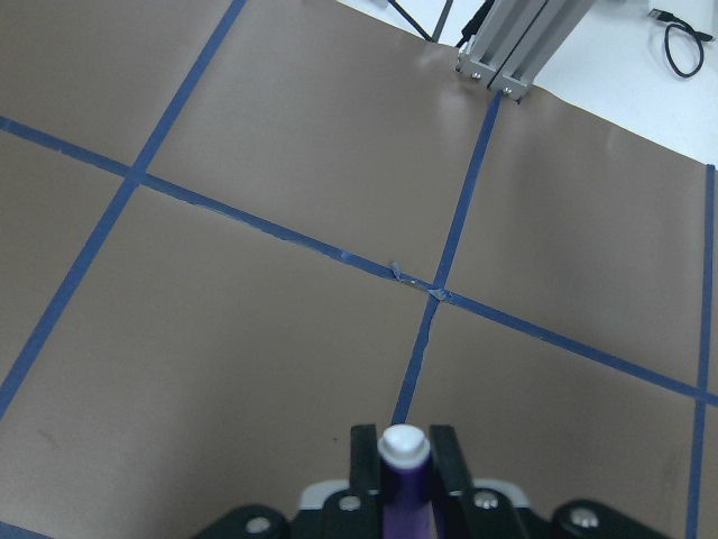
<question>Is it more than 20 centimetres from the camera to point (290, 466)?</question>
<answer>Yes</answer>
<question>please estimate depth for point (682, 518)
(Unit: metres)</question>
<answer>0.395 metres.</answer>
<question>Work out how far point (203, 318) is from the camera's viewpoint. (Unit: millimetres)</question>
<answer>Approximately 365 millimetres.</answer>
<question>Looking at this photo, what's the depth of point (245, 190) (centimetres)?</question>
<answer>Roughly 40.3 centimetres.</answer>
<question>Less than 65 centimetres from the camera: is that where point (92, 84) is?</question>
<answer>Yes</answer>
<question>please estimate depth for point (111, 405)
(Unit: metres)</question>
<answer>Around 0.335 metres.</answer>
